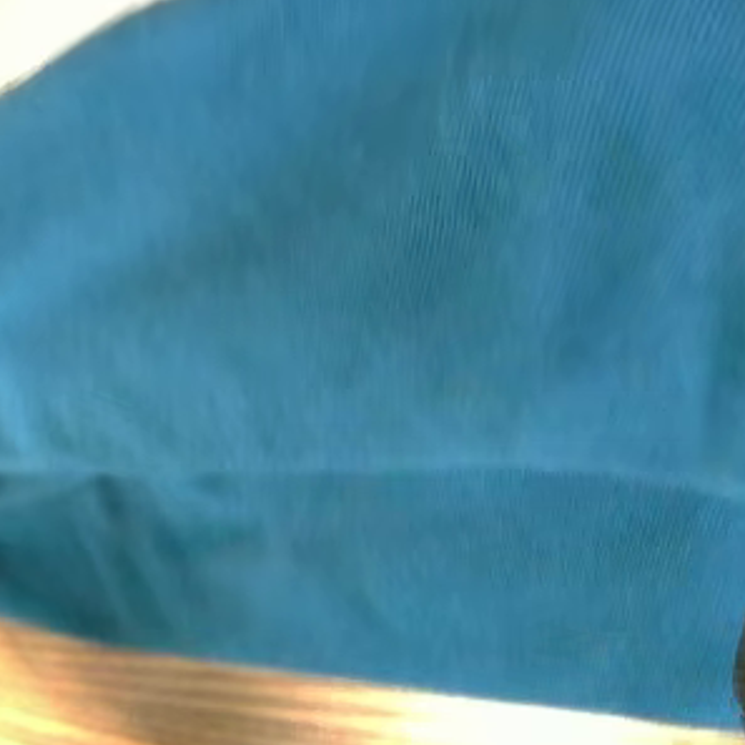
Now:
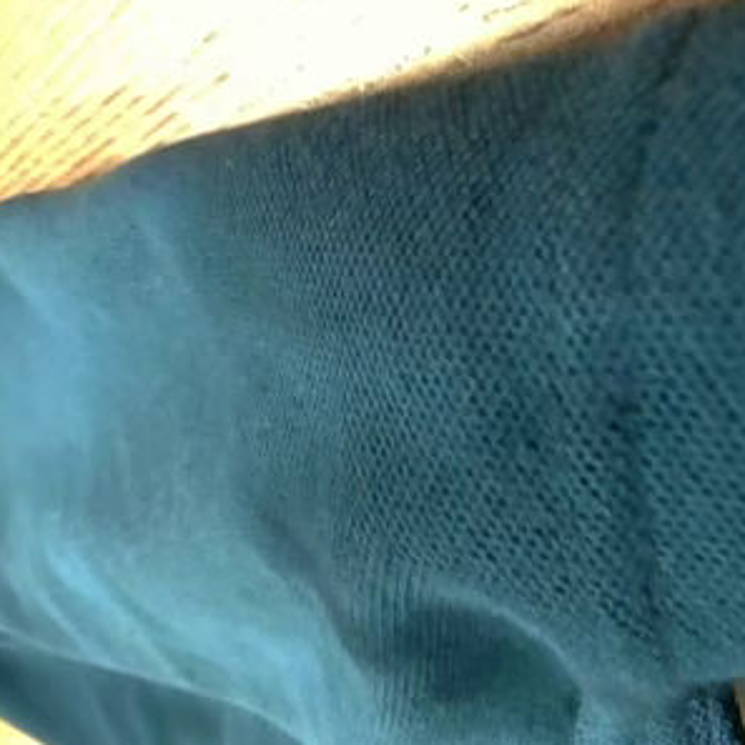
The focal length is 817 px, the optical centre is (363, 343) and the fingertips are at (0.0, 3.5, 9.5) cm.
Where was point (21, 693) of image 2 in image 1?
[12, 578]
